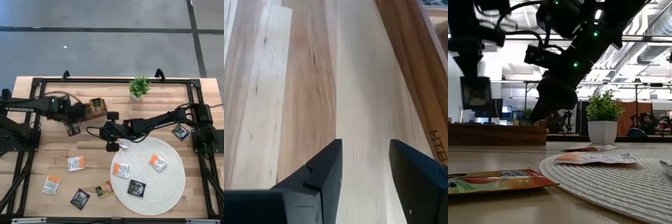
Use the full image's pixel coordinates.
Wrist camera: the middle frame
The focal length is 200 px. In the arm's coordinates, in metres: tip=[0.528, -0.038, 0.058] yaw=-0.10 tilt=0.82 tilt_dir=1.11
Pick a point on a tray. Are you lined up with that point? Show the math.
Tray: at (440, 112)
Where the gripper would land if it went straight down: (337, 162)
Offset right in the picture: about 0.088 m
Offset up in the picture: about 0.046 m
Picture right, in the arm's axes = (cos(yaw), sin(yaw)) = (cos(-0.10), sin(-0.10)) = (0.995, -0.100)
Picture up, in the arm's axes = (-sin(yaw), cos(yaw)) = (0.100, 0.995)
Move = offset right * picture right + offset up * picture up = 0.088 * (0.995, -0.100) + 0.046 * (0.100, 0.995) = (0.092, 0.037) m
Goal = tip + move = (0.528, -0.038) + (0.092, 0.037) = (0.620, -0.001) m
Distance to move = sqrt(0.092^2 + 0.037^2) = 0.099 m
Lined up (within 0.02 m)? 0.099 >= 0.02, so no
